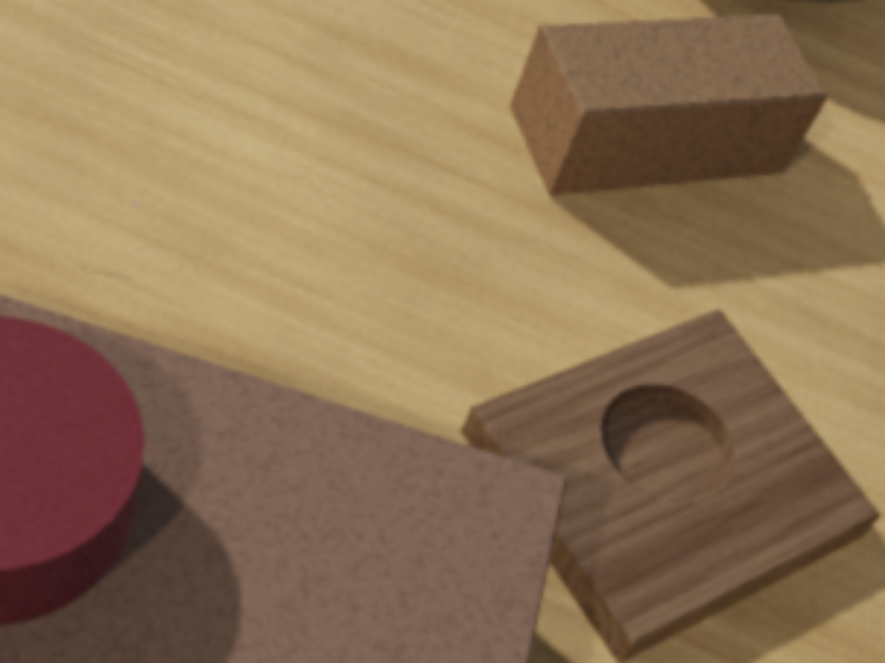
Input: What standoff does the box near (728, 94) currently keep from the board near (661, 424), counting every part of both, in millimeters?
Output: 38 mm
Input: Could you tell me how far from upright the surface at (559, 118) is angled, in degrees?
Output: 0 deg
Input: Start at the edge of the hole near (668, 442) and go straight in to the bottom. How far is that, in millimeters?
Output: 5 mm
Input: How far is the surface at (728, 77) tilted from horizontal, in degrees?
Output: 0 deg
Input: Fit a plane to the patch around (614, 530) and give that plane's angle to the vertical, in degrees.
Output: 90 deg
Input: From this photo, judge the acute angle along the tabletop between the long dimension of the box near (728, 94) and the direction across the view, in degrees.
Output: 18 deg
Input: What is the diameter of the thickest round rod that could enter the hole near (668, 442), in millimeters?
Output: 26 mm
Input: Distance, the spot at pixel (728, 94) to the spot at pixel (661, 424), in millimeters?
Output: 74 mm
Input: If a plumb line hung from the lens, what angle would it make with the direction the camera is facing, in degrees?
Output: 39 deg
